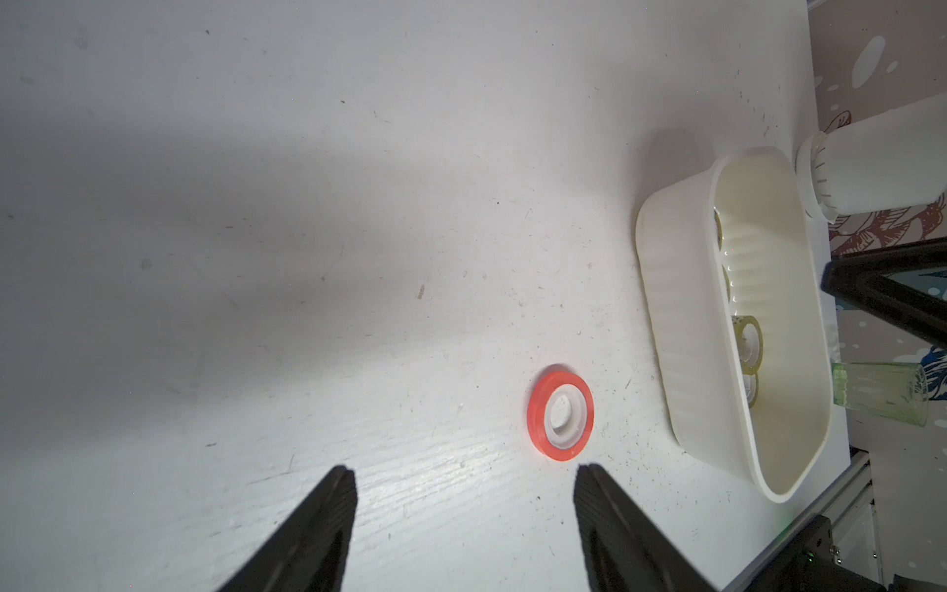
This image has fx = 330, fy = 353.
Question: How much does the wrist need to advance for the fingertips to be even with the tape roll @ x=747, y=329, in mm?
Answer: 188 millimeters

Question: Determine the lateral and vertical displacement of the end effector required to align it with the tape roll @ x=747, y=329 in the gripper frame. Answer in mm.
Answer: 251 millimeters to the right, 76 millimeters down

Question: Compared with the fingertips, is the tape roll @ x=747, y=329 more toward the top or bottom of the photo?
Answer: top

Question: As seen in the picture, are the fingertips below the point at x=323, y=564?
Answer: no

